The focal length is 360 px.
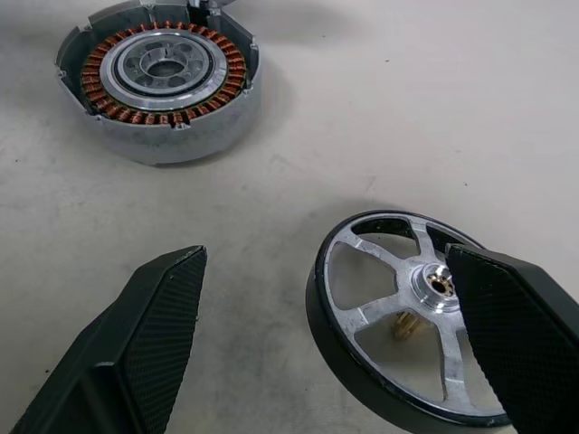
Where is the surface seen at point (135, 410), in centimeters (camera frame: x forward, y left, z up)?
(6.0, 2.5, -3.3)

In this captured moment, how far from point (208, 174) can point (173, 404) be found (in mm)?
108

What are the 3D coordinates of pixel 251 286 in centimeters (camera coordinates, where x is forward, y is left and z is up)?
(13.8, 1.3, -2.7)

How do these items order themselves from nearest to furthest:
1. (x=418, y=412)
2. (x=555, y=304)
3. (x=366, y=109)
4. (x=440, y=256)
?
(x=555, y=304) → (x=418, y=412) → (x=440, y=256) → (x=366, y=109)

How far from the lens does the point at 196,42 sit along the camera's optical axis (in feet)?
0.576

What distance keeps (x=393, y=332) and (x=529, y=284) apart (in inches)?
2.68

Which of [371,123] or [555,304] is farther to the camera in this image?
[371,123]

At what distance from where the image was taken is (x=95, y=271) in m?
0.135

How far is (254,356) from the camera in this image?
0.406 ft

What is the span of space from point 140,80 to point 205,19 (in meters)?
0.055

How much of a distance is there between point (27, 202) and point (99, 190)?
28mm

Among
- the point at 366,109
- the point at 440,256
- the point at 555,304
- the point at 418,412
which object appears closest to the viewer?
the point at 555,304

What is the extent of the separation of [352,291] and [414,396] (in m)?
0.050

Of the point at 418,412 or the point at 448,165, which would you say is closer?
the point at 418,412

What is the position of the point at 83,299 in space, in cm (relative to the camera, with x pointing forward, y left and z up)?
(12.9, 7.3, -3.0)

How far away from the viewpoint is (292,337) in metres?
0.128

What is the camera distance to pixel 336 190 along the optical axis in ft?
0.544

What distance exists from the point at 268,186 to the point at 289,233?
0.026 metres

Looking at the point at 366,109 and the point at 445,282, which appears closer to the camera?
the point at 445,282

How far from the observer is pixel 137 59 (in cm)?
16.7

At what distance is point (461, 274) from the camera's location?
0.092 meters

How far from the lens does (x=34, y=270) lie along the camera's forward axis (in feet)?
0.437

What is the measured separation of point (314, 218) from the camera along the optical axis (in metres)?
0.157
